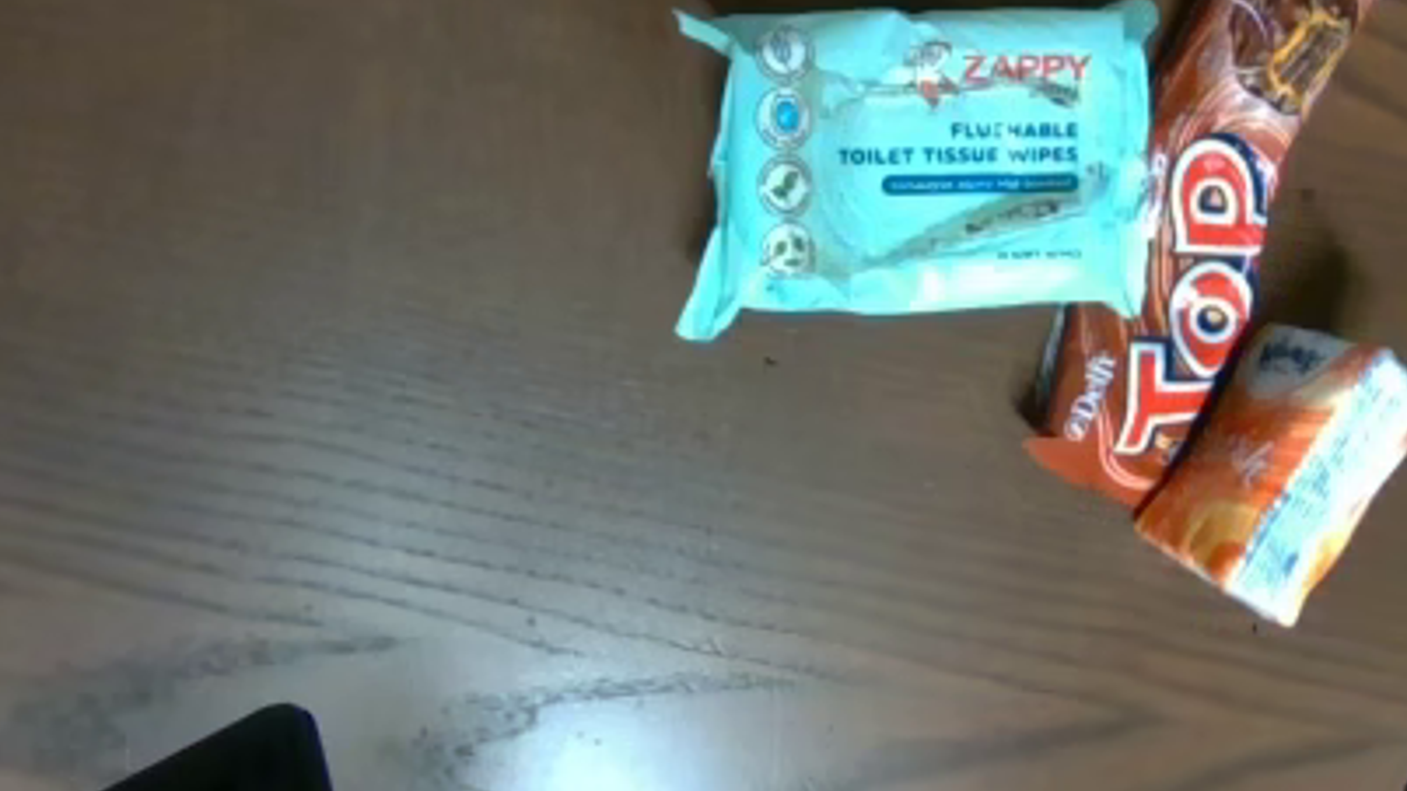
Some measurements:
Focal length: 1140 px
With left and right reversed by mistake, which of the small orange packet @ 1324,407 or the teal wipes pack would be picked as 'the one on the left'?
The small orange packet.
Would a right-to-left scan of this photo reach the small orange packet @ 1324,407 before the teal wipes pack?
Yes.
